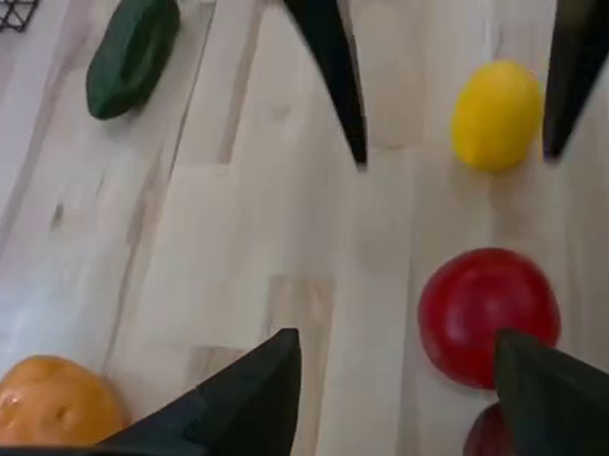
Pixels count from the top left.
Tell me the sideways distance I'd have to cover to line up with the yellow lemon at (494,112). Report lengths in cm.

That's 6.6 cm right.

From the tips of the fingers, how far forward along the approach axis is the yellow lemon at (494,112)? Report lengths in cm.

17.6 cm from the fingertips.

